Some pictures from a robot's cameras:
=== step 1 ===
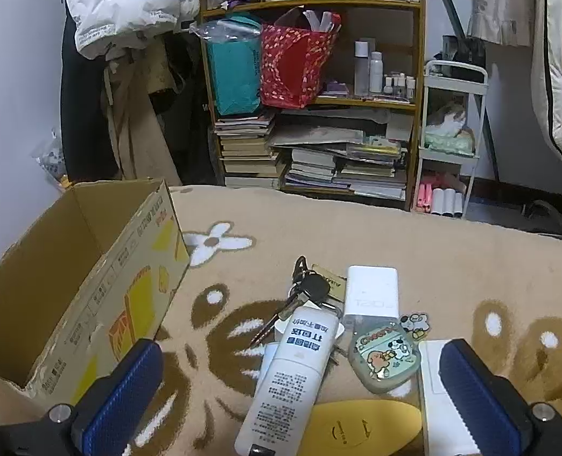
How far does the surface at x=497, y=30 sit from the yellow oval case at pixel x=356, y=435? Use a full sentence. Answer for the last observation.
Measured in 3D, the distance from the yellow oval case at pixel x=356, y=435 to the surface at x=497, y=30 is 116.2 cm.
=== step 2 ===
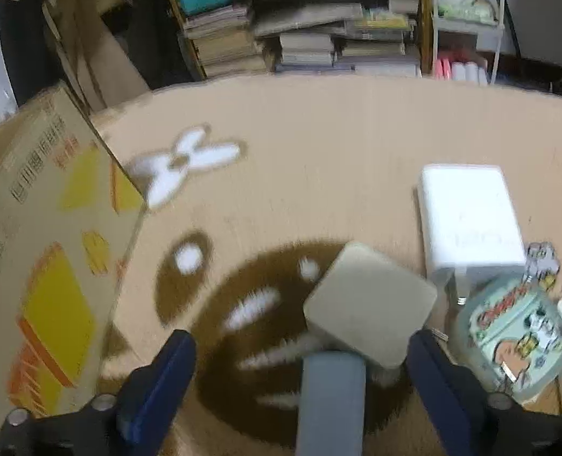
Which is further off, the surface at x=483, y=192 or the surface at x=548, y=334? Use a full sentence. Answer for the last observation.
Comparing the surface at x=483, y=192 with the surface at x=548, y=334, the object at greater depth is the surface at x=483, y=192.
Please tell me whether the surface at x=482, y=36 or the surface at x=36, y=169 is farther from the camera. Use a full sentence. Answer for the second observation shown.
Of the pair the surface at x=482, y=36 and the surface at x=36, y=169, the one farther out is the surface at x=482, y=36.
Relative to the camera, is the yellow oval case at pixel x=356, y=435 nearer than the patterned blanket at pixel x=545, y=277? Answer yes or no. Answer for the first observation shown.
yes
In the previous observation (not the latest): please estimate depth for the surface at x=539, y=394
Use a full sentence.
The distance from the camera to the surface at x=539, y=394 is 19.2 cm.
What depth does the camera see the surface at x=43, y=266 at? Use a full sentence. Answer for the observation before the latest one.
Looking through the camera, the surface at x=43, y=266 is about 30.1 cm away.
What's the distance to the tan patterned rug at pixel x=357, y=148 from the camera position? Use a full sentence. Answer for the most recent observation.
In camera coordinates, the tan patterned rug at pixel x=357, y=148 has a depth of 22.4 cm.
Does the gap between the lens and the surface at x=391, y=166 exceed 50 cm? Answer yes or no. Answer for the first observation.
yes
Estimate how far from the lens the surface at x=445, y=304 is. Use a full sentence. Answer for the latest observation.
Seen from the camera, the surface at x=445, y=304 lies at a depth of 14.7 cm.
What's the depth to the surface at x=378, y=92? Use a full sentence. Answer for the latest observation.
From where the picture was taken, the surface at x=378, y=92 is about 26.4 cm away.
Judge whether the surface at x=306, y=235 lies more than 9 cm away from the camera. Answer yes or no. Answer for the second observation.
yes
